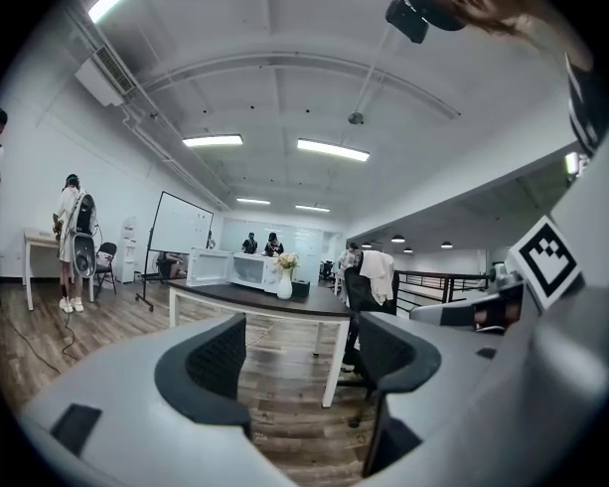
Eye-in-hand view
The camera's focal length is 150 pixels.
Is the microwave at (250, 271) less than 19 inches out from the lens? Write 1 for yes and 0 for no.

0

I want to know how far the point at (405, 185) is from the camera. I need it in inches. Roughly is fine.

~115 inches

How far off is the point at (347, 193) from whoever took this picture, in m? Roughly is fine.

~5.58 meters

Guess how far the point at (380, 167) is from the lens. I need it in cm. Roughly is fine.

~363 centimeters

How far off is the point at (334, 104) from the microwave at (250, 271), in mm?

~2998 millimeters

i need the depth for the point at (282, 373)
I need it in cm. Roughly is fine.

~108 centimeters

